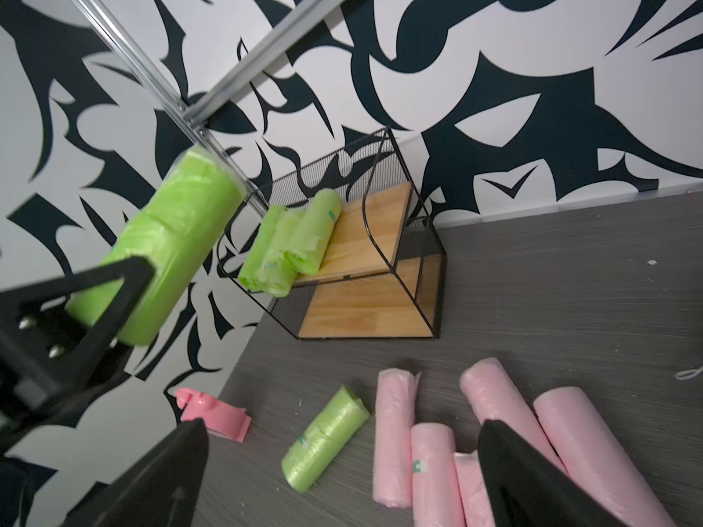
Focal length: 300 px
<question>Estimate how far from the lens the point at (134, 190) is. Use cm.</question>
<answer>60.4 centimetres.</answer>
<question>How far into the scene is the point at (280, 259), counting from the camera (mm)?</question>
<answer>422 millimetres.</answer>
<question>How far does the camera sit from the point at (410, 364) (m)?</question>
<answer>0.451 metres.</answer>
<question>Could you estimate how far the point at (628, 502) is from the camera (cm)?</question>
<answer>23.0 centimetres.</answer>
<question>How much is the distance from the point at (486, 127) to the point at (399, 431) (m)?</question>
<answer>0.433 metres.</answer>
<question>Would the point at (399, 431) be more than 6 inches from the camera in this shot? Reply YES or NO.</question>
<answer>YES.</answer>
